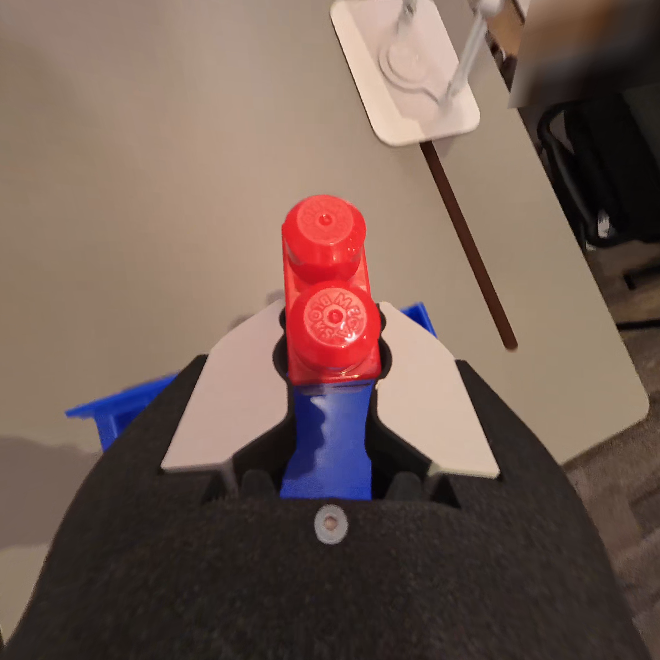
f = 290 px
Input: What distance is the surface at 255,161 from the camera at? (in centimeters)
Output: 34.9 cm or so.
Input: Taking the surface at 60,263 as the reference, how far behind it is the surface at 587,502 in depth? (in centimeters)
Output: by 84.8 cm
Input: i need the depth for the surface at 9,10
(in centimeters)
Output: That's 32.6 cm.
